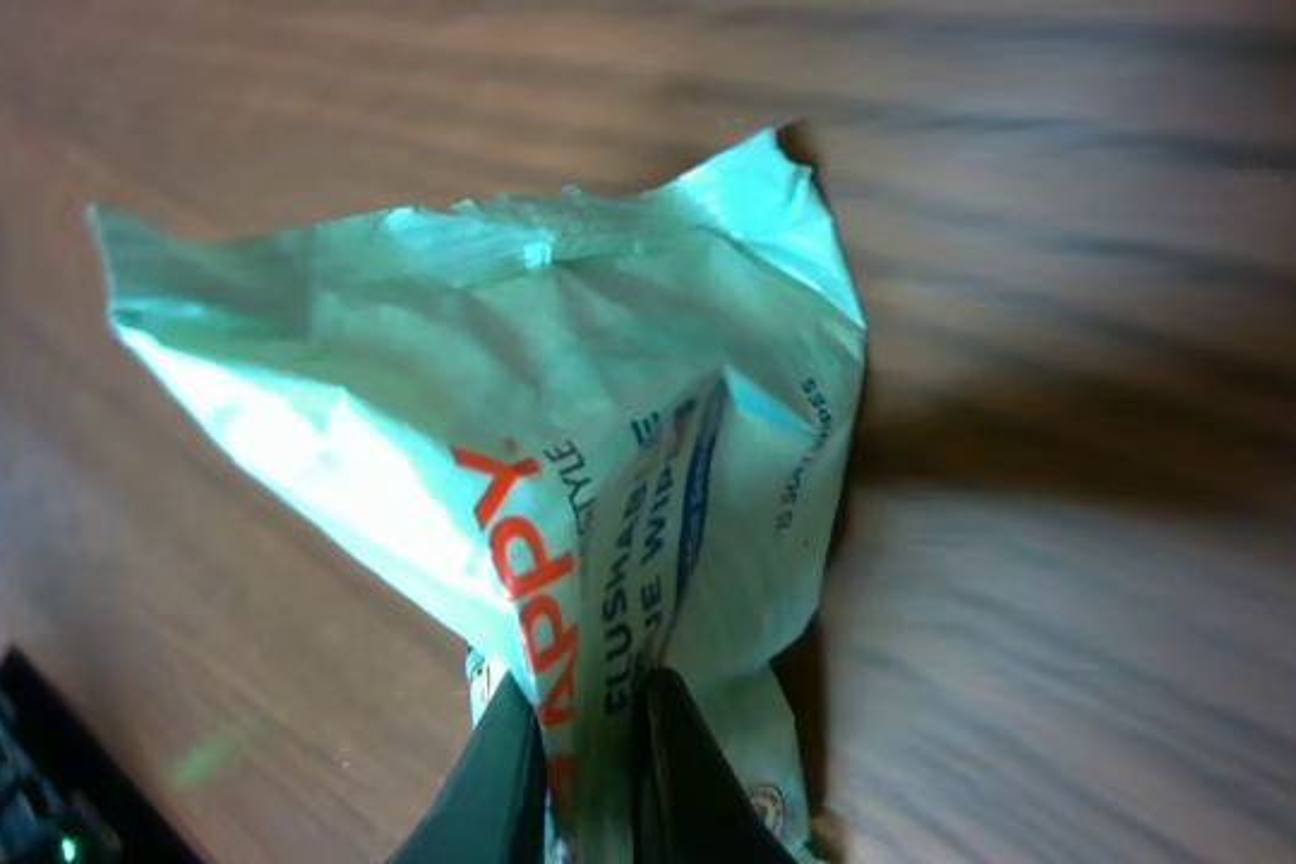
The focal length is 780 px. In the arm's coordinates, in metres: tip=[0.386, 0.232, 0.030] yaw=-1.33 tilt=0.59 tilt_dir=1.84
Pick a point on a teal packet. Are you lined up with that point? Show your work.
Teal packet: at (596, 550)
Where the gripper would land: (727, 562)
Offset right in the picture ≈ 0.004 m
Offset up in the picture ≈ 0.028 m
Picture right, in the arm's axes = (cos(yaw), sin(yaw)) = (cos(-1.33), sin(-1.33)) = (0.238, -0.971)
Picture up, in the arm's axes = (-sin(yaw), cos(yaw)) = (0.971, 0.238)
Move = offset right × picture right + offset up × picture up = 0.004 × (0.238, -0.971) + 0.028 × (0.971, 0.238) = (0.028, 0.003) m
Goal = tip + move = (0.386, 0.232) + (0.028, 0.003) = (0.414, 0.235) m
Length of the move = √(0.028² + 0.003²) = 0.028 m
Lined up (within 0.02 m)? 0.028 ≥ 0.02, so no
